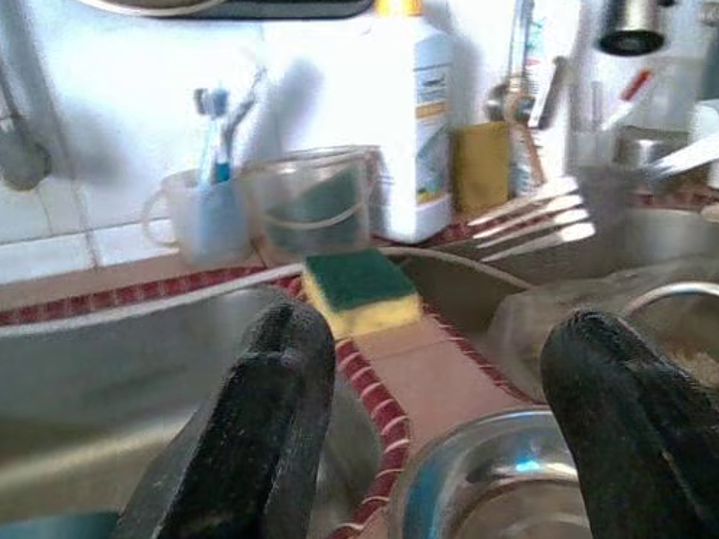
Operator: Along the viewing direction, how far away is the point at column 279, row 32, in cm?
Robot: 54.6 cm.
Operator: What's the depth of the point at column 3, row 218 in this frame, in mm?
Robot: 526 mm.
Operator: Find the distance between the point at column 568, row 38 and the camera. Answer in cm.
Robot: 57.4 cm.
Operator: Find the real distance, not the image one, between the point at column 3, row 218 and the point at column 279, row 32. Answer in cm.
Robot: 29.4 cm.
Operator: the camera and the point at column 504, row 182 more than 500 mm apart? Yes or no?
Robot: Yes.
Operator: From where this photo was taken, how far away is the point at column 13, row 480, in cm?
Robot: 50.4 cm.
